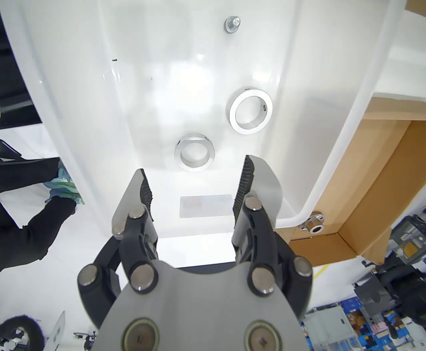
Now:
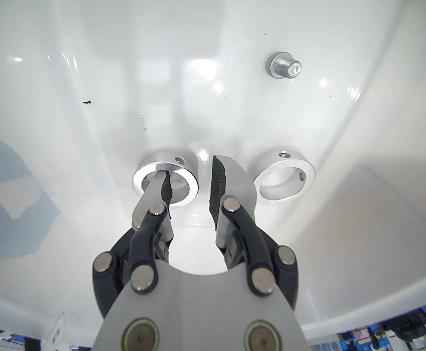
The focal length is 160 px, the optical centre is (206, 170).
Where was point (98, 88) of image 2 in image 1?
[120, 50]
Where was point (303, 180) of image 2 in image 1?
[265, 110]
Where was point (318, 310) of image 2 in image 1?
[292, 205]
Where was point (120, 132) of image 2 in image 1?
[134, 82]
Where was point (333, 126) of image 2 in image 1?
[278, 67]
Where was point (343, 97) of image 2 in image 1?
[279, 44]
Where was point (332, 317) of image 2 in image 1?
[302, 203]
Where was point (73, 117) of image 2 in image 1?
[102, 72]
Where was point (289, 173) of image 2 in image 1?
[256, 109]
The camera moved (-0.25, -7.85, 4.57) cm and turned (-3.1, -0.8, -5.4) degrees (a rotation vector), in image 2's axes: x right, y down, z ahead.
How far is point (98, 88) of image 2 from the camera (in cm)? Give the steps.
Match in image 1: (120, 50)
Lens distortion: too large to triangulate
Depth by eye ≈ 9.1 cm
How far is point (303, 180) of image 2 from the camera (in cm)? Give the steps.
Match in image 1: (265, 110)
Lens distortion: small
With the camera's turn undone = (265, 110) rotated by (3.1, 0.8, 5.4) degrees = (275, 106)
Shift in y = 106 − 180 = -74 px
Pixels from centre = 106 − 170 = -64 px
Depth = (focal length × move down − pixels from centre × move ahead) / shift = (160 × (-7.85) − (-64) × 4.57) / (-74) = (-1256 − (-292.48)) / (-74) = -963.52 / (-74) = 13.0 cm
